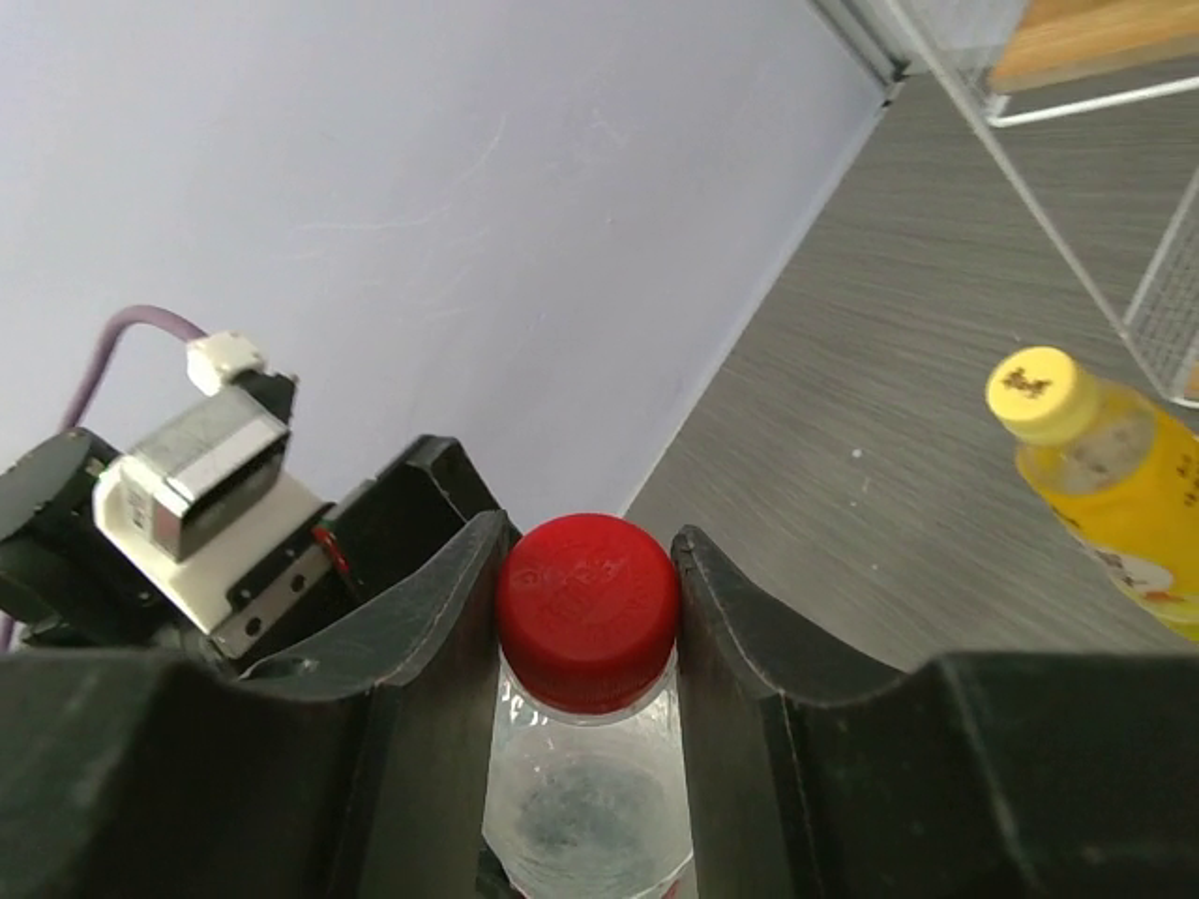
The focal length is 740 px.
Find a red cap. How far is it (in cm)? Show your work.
Location: (589, 585)
Edges: (574, 713), (599, 516)
Apparent size = sqrt((599 - 574)^2 + (713 - 516)^2) = 199 px
Real size ≈ 3.3 cm
Depth = focal length * real size / apparent size = 740 * 3.3 / 199 = 12.3 cm
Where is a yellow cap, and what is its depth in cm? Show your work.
Location: (1042, 394)
Edges: (1003, 363), (1083, 430)
Apparent size = sqrt((1083 - 1003)^2 + (430 - 363)^2) = 104 px
Real size ≈ 3.4 cm
Depth = focal length * real size / apparent size = 740 * 3.4 / 104 = 24.2 cm
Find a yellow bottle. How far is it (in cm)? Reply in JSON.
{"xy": [1106, 457], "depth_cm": 25.2}
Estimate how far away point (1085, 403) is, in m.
0.240
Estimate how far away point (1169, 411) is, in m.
0.409
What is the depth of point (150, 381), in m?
0.624
